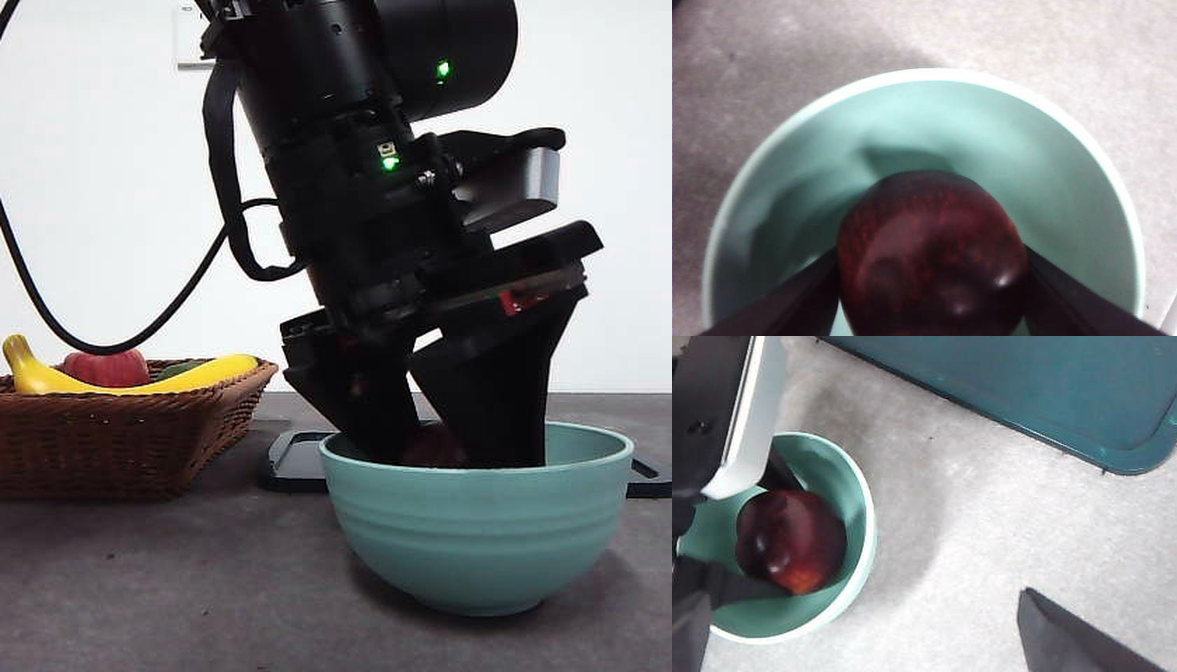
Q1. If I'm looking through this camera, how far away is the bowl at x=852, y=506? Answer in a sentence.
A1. The camera is separated from the bowl at x=852, y=506 by 332 millimeters.

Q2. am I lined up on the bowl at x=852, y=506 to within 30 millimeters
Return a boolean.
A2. False

